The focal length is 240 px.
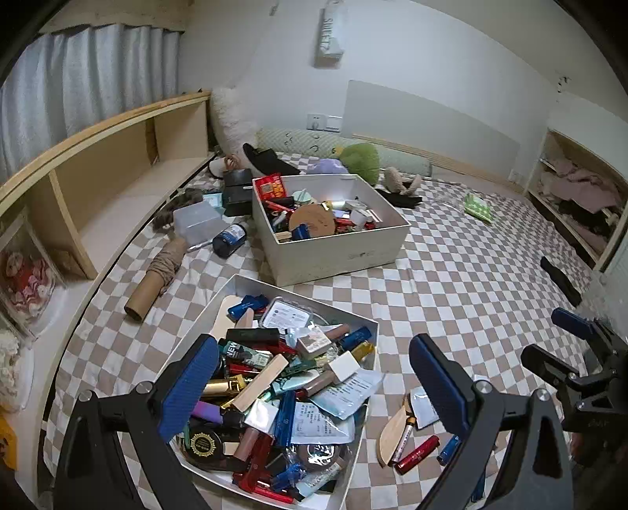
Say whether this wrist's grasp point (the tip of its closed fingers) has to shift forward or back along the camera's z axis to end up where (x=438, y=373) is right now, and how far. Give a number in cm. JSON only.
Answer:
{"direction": "back", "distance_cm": 5.2}

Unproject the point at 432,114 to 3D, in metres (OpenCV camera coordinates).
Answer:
(0.616, -0.801, 0.935)

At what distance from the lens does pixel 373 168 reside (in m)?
0.80

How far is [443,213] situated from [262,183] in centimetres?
64.4

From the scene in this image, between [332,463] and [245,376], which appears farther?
[245,376]

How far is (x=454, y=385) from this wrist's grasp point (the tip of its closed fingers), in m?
0.08

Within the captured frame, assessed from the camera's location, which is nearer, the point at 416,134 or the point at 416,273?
the point at 416,273

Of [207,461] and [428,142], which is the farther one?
[428,142]

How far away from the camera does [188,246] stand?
47.0 centimetres

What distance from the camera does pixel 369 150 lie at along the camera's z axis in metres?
0.77

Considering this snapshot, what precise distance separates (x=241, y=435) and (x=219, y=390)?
2.42 inches

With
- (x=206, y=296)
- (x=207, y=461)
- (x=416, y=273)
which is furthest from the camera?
(x=416, y=273)

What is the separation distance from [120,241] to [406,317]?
0.64 metres

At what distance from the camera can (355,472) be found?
23.2 cm

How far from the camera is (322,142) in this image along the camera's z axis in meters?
1.00

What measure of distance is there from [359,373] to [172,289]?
1.164ft

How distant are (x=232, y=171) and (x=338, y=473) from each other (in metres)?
0.79

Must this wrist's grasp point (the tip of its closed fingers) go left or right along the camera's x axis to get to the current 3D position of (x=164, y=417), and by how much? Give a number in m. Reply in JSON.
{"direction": "left", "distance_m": 0.049}

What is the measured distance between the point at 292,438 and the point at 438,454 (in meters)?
0.23

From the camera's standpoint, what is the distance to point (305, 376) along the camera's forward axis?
29.5 cm

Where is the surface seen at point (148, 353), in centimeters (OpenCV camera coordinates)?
(-25.2, 12.6, 29.7)

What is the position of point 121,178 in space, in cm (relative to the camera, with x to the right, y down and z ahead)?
(-63.6, -31.1, 57.8)

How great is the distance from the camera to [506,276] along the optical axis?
0.56 metres

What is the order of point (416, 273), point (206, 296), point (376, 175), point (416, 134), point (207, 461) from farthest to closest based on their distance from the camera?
point (416, 134)
point (376, 175)
point (416, 273)
point (206, 296)
point (207, 461)

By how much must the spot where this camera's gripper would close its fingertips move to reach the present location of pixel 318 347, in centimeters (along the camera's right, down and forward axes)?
(0.9, 6.6, 17.9)

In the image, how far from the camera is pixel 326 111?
3.220ft

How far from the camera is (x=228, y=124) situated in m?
0.75
